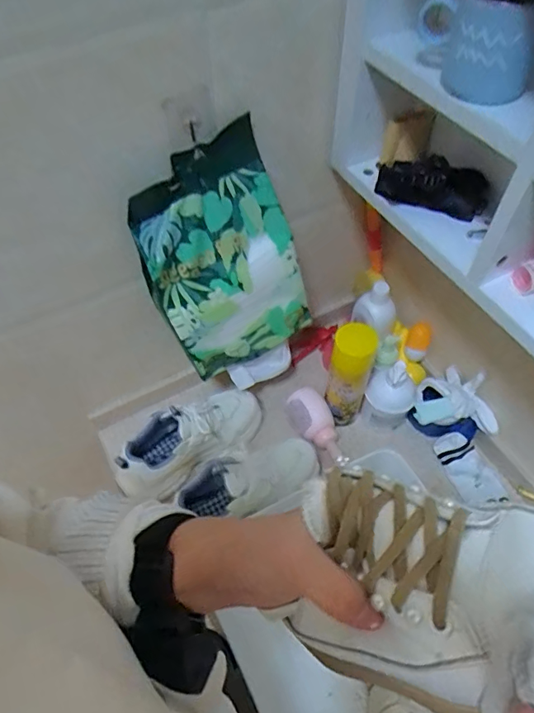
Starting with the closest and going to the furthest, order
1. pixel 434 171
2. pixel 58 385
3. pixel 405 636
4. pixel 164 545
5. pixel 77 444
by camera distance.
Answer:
pixel 405 636 < pixel 164 545 < pixel 434 171 < pixel 58 385 < pixel 77 444

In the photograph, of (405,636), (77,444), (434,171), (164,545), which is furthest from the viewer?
(77,444)

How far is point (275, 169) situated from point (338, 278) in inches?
10.99

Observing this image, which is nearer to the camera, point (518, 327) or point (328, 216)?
point (518, 327)

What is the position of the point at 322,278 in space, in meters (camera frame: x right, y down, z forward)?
(0.101, -0.141, 0.859)

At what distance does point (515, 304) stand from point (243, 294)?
13.30 inches

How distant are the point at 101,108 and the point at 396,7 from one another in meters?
0.334

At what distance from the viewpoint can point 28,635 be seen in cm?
21.7

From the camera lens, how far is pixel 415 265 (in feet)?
2.514

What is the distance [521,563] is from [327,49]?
0.557 metres

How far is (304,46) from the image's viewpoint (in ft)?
1.711

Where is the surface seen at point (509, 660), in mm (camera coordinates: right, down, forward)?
(90, 113, 172)

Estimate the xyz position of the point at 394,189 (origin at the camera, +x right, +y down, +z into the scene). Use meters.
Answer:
(0.160, -0.209, 0.592)

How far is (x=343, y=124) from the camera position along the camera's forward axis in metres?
0.609

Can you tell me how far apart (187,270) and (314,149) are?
0.242 metres

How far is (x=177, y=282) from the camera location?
0.615 m

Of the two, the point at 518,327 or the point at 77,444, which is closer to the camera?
the point at 518,327

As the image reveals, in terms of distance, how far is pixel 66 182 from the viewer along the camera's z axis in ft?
1.767

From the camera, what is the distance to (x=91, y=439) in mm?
833

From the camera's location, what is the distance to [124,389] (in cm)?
81.6

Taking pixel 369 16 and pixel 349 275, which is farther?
pixel 349 275

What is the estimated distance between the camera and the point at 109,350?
29.48 inches

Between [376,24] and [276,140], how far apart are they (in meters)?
0.163
